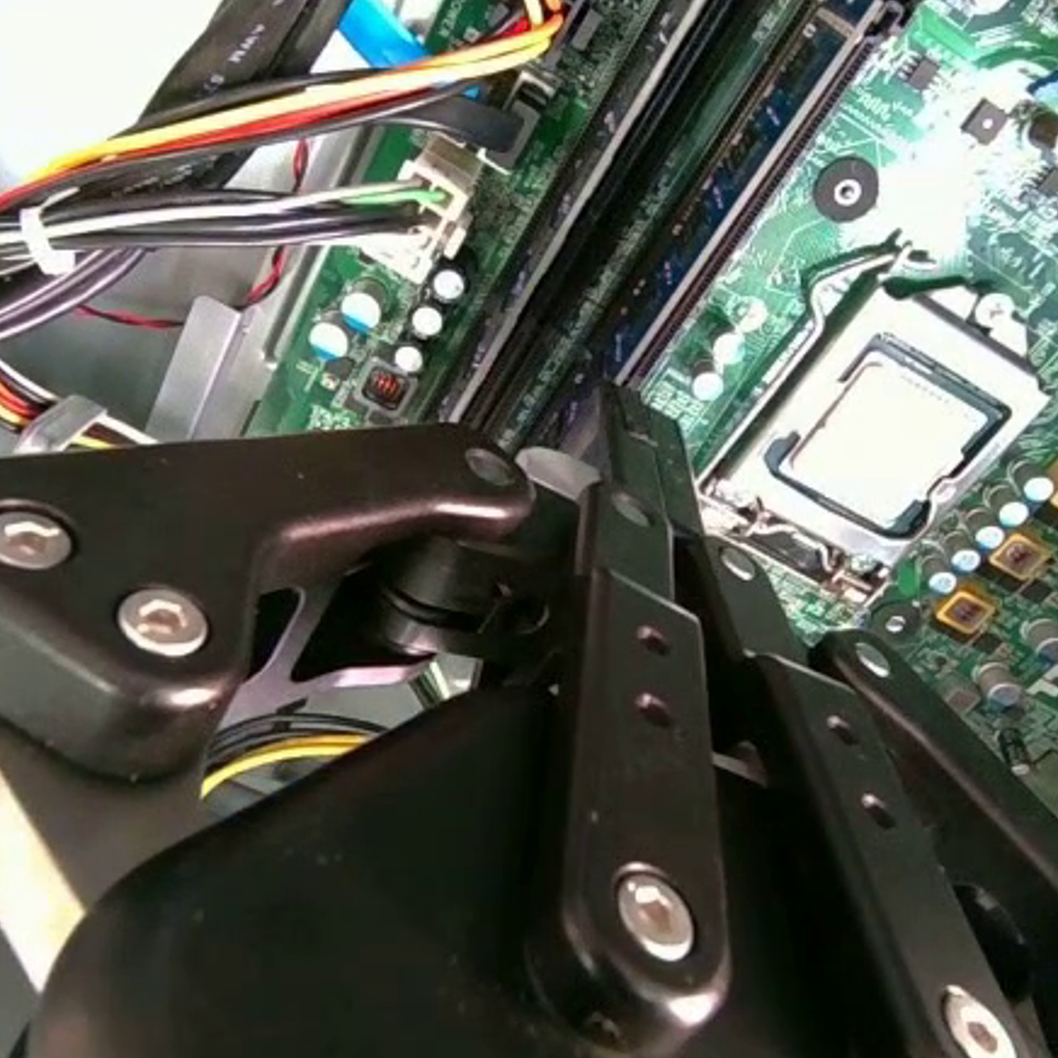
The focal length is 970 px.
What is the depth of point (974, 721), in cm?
25.1
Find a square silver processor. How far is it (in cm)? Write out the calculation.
Pixel: (906, 401)
Edges: (792, 525), (971, 323)
Span in pixels = sqrt((971 - 792)**2 + (525 - 323)**2) = 270 px
True span ~ 5.5 cm
Distance = focal length * true span / span in pixels = 970 * 5.5 / 270 = 19.8 cm
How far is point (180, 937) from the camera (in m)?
0.056
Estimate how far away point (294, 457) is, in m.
0.101
